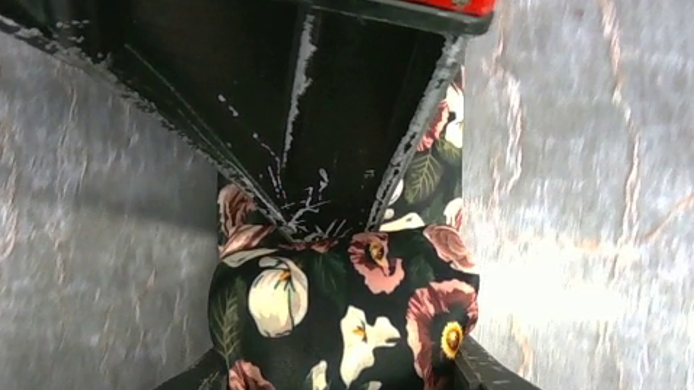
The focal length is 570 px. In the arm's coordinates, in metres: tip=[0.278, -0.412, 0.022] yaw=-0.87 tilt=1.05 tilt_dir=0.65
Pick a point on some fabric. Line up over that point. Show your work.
Fabric: pixel (339, 334)
Where the gripper would land: (349, 334)
Error right in the picture ~ -0.004 m
Error up in the picture ~ -0.002 m
Picture right, in the arm's axes = (cos(yaw), sin(yaw)) = (cos(-0.87), sin(-0.87)) = (0.645, -0.764)
Picture up, in the arm's axes = (-sin(yaw), cos(yaw)) = (0.764, 0.645)
Move = error right * picture right + error up * picture up = -0.004 * (0.645, -0.764) + (-0.002) * (0.764, 0.645) = (-0.004, 0.002) m
Target = tip + move = (0.278, -0.412) + (-0.004, 0.002) = (0.274, -0.410) m
Length of the move = sqrt((-0.004)**2 + 0.002**2) = 0.004 m
Lined up to begin with (within 0.02 m)? 0.004 < 0.02, so yes
